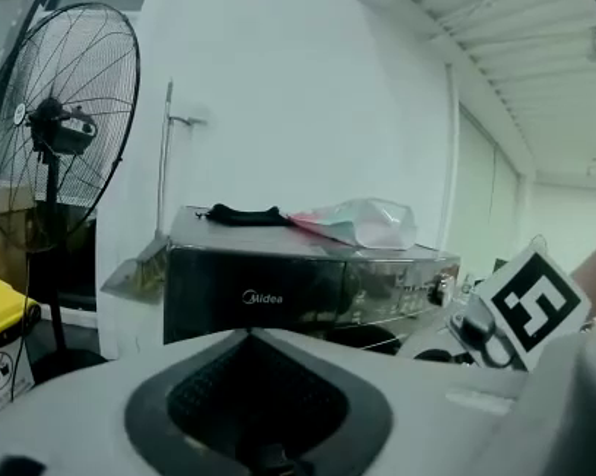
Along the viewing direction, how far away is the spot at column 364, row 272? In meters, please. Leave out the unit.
0.293
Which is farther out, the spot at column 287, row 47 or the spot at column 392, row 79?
spot at column 392, row 79
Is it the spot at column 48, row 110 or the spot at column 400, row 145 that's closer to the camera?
spot at column 48, row 110
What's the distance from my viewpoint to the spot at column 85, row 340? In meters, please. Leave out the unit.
0.789
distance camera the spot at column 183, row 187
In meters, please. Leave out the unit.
0.808
